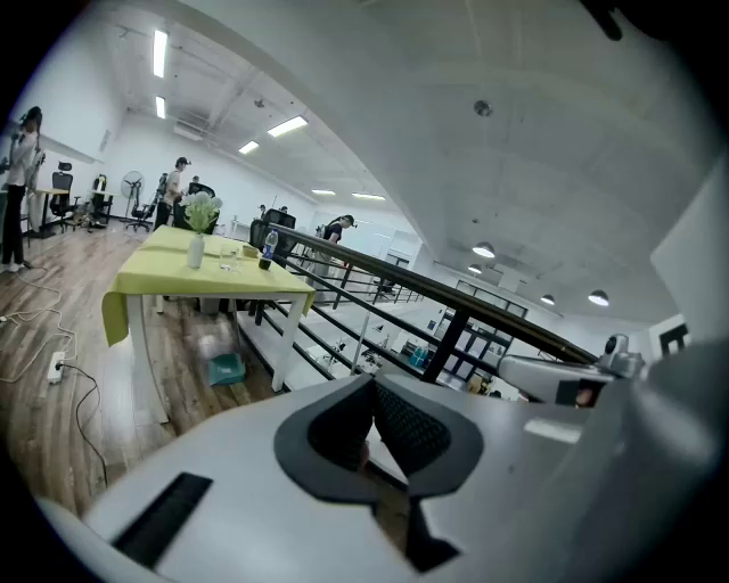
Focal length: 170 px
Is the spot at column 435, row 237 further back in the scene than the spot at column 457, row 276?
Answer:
no
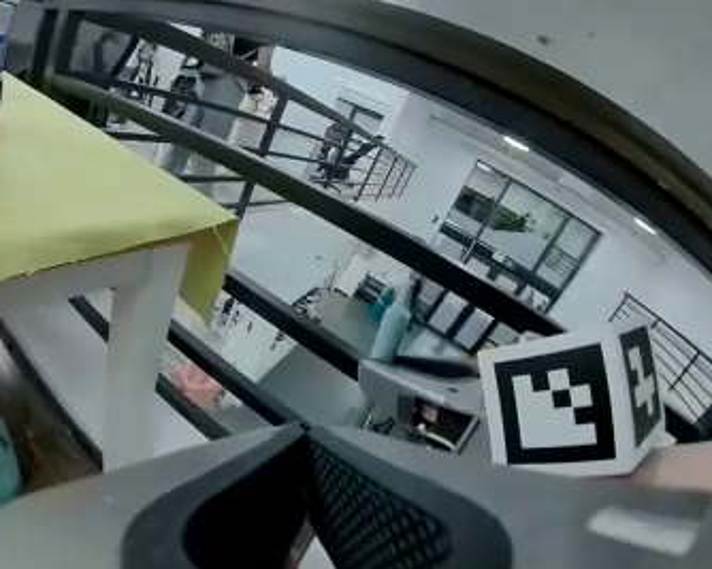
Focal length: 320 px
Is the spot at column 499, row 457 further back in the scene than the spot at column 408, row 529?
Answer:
yes
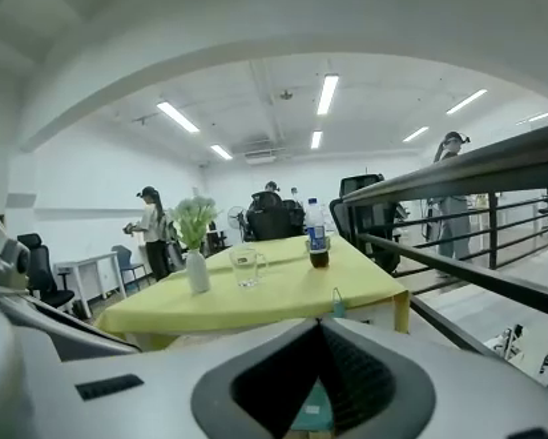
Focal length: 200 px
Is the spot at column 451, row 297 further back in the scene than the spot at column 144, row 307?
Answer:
yes
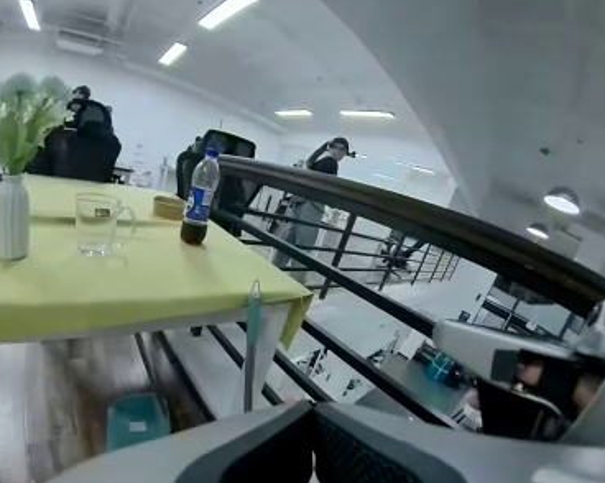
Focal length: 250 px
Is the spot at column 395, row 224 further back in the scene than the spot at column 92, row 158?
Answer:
no
